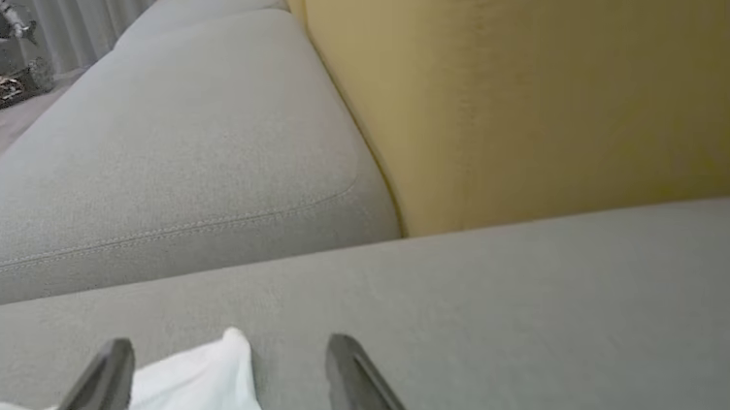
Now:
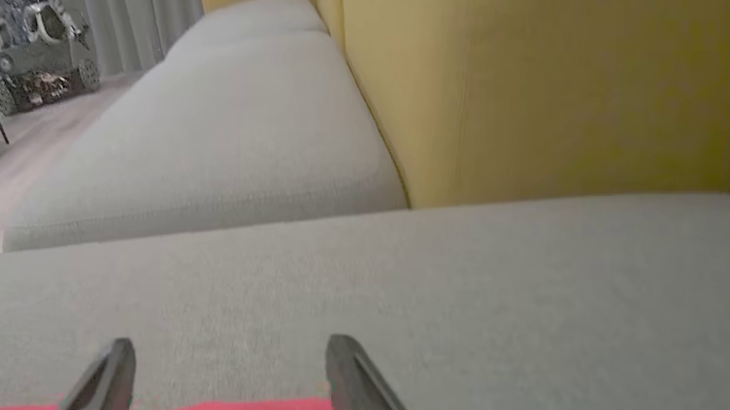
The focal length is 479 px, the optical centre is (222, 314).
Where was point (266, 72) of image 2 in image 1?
[218, 58]
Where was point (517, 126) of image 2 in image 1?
[546, 112]
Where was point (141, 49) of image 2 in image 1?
[95, 42]
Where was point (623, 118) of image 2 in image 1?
[690, 94]
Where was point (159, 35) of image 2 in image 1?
[113, 25]
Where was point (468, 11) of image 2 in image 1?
out of view
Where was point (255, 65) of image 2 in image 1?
[206, 51]
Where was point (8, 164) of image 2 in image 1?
out of view
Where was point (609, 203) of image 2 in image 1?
[694, 220]
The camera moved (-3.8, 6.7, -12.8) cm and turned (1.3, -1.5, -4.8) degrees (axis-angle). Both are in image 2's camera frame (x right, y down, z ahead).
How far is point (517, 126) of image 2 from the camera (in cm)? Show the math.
Match in image 1: (546, 112)
Lens distortion: small
Without the rotation = (546, 112) rotated by (-1.3, 1.5, 4.8) degrees = (577, 150)
Shift in x = 577 - 517 = 60 px
Pixels from centre = 577 - 222 = 355 px
Depth = (focal length * move right - pixels from centre * move ahead) / shift = (479 * (-3.8) - 355 * (-12.8)) / 60 = (-1820.2 - (-4544)) / 60 = 2723.8 / 60 = 45.4 cm
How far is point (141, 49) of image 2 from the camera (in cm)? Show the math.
Match in image 1: (95, 42)
Lens distortion: small
Without the rotation = (95, 42) rotated by (-1.3, 1.5, 4.8) degrees = (132, 49)
Shift in x = 132 - 141 = -9 px, too small to triangulate
Depth by eye ≈ 345.1 cm
